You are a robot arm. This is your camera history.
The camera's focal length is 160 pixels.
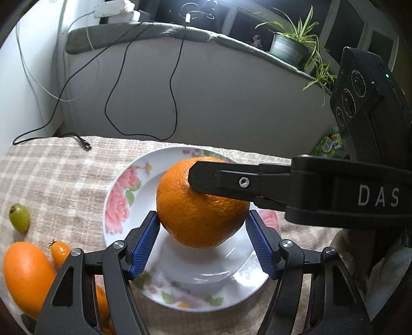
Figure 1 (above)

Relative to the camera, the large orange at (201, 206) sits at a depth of nine centimetres.
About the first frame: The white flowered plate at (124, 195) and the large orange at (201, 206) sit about nine centimetres from each other.
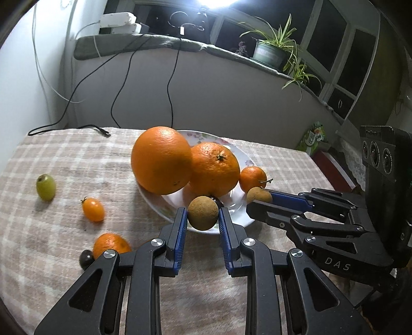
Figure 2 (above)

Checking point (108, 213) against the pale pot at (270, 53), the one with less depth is point (108, 213).
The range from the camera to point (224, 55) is forty-three centimetres.
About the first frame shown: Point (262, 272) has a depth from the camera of twelve centimetres.
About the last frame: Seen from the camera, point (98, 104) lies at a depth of forty-three centimetres.
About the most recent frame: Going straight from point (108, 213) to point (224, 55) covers fifty-five centimetres.
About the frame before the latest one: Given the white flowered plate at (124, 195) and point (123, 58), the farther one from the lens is point (123, 58).
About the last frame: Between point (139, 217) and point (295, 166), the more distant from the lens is point (295, 166).
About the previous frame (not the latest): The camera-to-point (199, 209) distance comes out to nine centimetres.
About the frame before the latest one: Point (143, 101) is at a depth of forty-three centimetres.
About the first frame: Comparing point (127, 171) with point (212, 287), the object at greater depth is point (127, 171).
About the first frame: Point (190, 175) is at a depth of ten centimetres.
